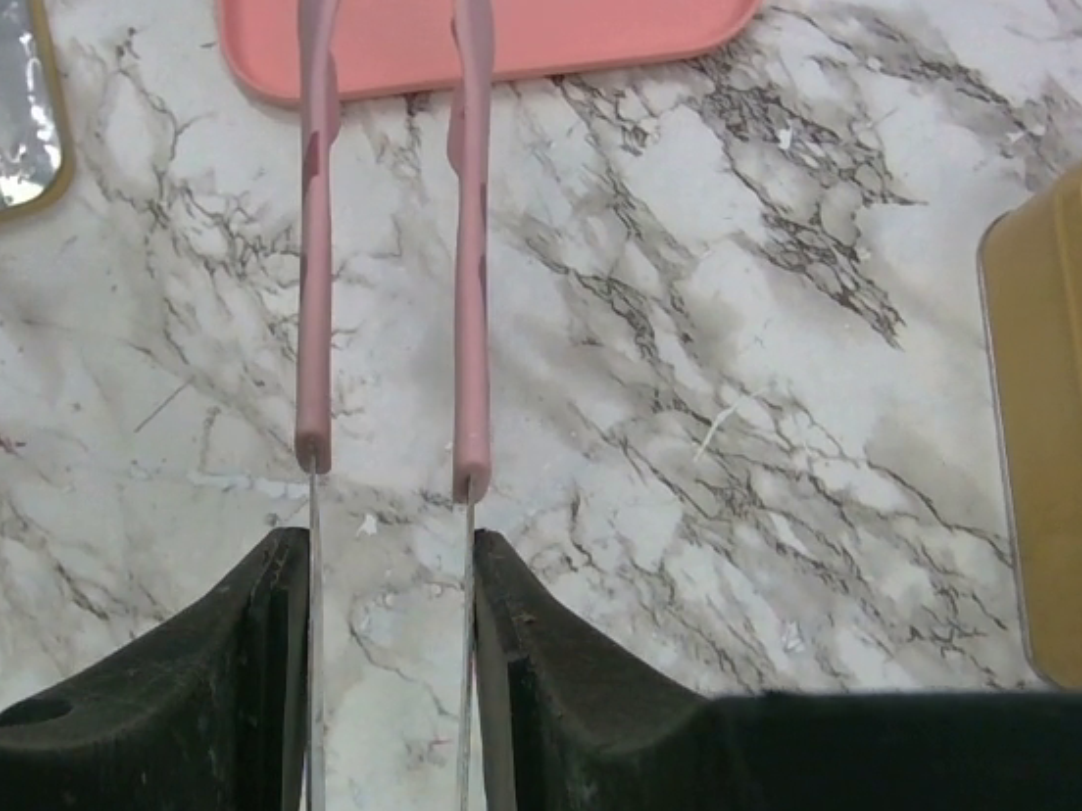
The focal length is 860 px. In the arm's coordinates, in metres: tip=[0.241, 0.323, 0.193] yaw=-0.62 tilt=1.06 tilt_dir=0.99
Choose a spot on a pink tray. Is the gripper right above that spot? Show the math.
Pink tray: pixel (587, 14)
Going straight down, the gripper lands at: (451, 578)
Gap right in the image: about 0.060 m
Gap up in the image: about 0.226 m
Image right, in the arm's axes = (cos(yaw), sin(yaw)) = (cos(-0.62), sin(-0.62)) = (0.814, -0.581)
Image up, in the arm's axes = (-sin(yaw), cos(yaw)) = (0.581, 0.814)
Move = gap right * image right + gap up * image up = 0.060 * (0.814, -0.581) + 0.226 * (0.581, 0.814) = (0.180, 0.149) m
New position = tip + move = (0.241, 0.323) + (0.180, 0.149) = (0.421, 0.472) m
Distance to move = sqrt(0.180^2 + 0.149^2) = 0.234 m
Lined up (within 0.02 m)? 0.234 >= 0.02, so no
